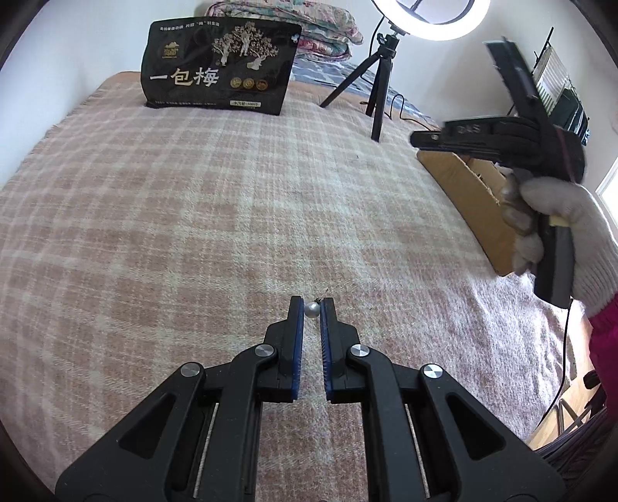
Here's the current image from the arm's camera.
Question: Guess how far the pearl earring seen at (311, 310) is from the lens.
Answer: 5 inches

Question: what is distance between the spot at (133, 153) and the pearl earring seen at (311, 310)
Answer: 10 inches

Question: Please report the distance between the lens and the spot at (266, 209).
Answer: 8 inches

Question: Checking: how far is the spot at (347, 194) from my camera right now?
Answer: 10 inches

Question: distance from camera to the spot at (189, 90)?
Answer: 11 inches

Question: Range to the spot at (373, 420)?
Answer: 2 inches

